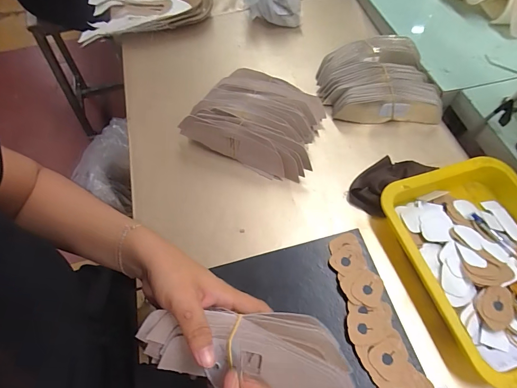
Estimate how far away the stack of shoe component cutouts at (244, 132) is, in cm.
50.7
